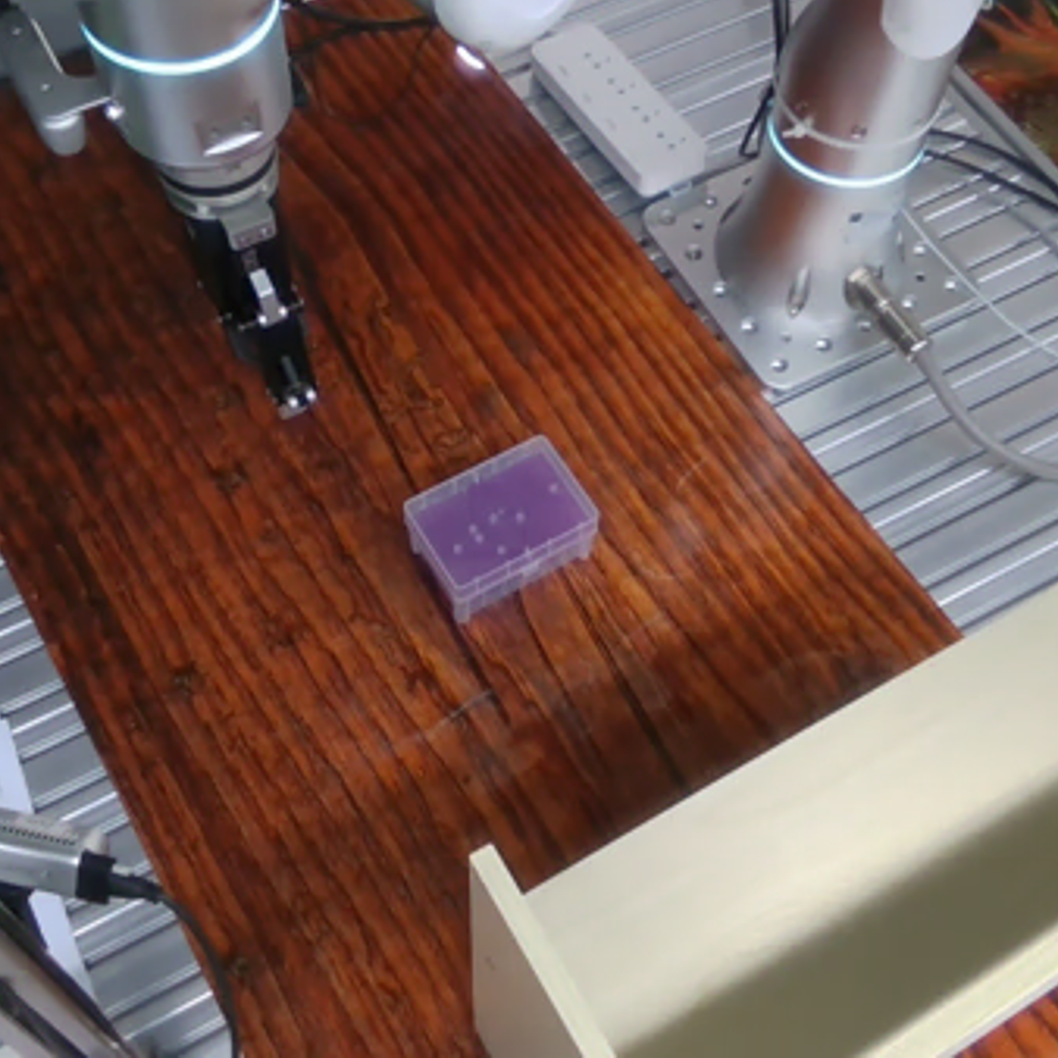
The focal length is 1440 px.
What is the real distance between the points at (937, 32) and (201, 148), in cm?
52.6
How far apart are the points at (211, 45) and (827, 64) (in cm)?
50.6
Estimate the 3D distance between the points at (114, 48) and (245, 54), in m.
0.064
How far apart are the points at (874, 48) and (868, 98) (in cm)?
4.5
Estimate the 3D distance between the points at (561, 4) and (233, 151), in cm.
19.5
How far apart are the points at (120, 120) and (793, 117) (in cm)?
54.1
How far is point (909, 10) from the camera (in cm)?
95.4
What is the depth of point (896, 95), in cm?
103.3
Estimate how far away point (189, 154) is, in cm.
76.3
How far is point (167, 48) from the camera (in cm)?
69.7
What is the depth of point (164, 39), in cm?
69.2
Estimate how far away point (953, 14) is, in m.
0.976
